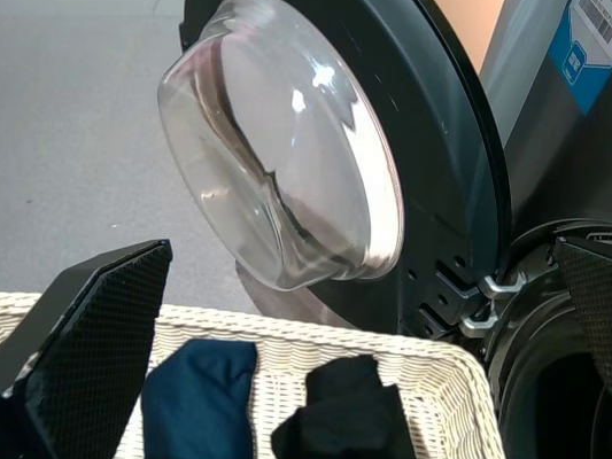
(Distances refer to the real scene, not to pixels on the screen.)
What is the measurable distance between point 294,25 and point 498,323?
29.4 cm

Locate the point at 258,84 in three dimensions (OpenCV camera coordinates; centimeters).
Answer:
(-3.9, -12.0, 36.6)

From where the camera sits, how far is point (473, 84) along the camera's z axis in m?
0.273

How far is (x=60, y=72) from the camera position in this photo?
4.123ft

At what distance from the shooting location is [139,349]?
0.292 ft

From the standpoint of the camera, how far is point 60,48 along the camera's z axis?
4.347 ft

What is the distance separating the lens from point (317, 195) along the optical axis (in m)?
0.371

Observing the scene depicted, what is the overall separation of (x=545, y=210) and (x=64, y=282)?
28.8 cm

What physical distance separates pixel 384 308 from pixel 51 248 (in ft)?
2.425

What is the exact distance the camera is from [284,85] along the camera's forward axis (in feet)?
1.136

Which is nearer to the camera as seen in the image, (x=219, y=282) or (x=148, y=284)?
(x=148, y=284)

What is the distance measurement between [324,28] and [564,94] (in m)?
0.162

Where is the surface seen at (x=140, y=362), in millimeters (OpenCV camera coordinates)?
(-32, 26, 89)

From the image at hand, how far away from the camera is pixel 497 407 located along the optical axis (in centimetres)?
39.3

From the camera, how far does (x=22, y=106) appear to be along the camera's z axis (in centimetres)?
116.9

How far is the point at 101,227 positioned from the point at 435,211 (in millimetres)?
804

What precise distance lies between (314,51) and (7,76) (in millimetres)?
1277

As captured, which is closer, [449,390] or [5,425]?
[5,425]

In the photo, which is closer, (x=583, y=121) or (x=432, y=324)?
(x=583, y=121)

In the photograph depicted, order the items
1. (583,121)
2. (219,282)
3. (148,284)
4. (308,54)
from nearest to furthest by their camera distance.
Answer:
1. (148,284)
2. (583,121)
3. (308,54)
4. (219,282)

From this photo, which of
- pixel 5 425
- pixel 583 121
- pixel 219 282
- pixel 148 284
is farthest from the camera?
pixel 219 282

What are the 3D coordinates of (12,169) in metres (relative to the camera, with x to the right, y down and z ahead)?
(-0.669, -0.138, 1.037)

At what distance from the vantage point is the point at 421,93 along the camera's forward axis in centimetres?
27.0
